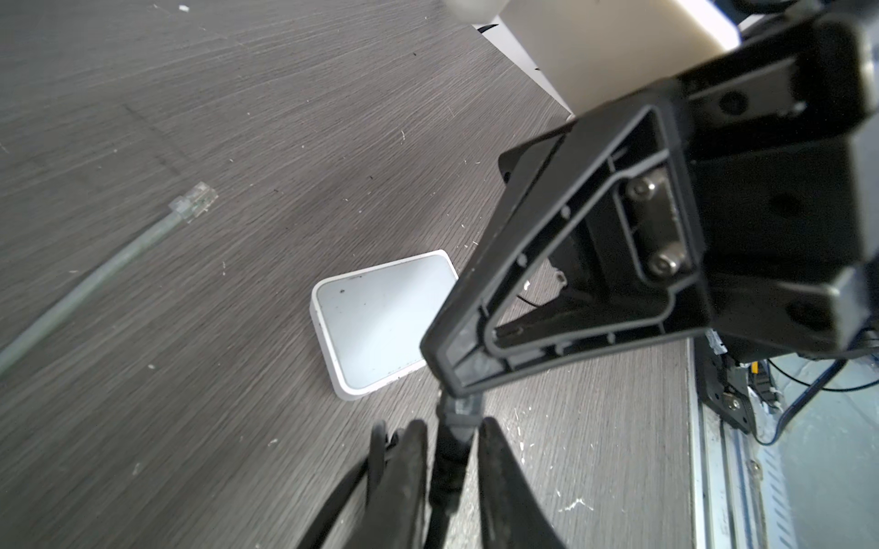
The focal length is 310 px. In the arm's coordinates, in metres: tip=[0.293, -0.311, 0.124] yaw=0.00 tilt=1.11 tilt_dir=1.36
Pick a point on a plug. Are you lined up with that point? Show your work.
Plug: pixel (463, 406)
Going straight down, the gripper lands at: (447, 439)
Gap right in the image ≈ -0.005 m (measured in the arm's xy plane; from this camera angle, the point appears right of the landing spot)
Gap up in the image ≈ 0.005 m
Image right, in the arm's axes = (cos(yaw), sin(yaw)) = (cos(0.00), sin(0.00)) = (1.000, 0.000)
Image up, in the arm's axes = (-sin(yaw), cos(yaw)) = (0.000, 1.000)
Move = gap right * image right + gap up * image up = -0.005 * (1.000, 0.000) + 0.005 * (0.000, 1.000) = (-0.005, 0.005) m
Target = tip + move = (0.293, -0.311) + (-0.005, 0.005) = (0.288, -0.306) m
Length of the move = sqrt((-0.005)^2 + 0.005^2) = 0.007 m
Lined up (within 0.02 m)? 0.007 < 0.02, so yes
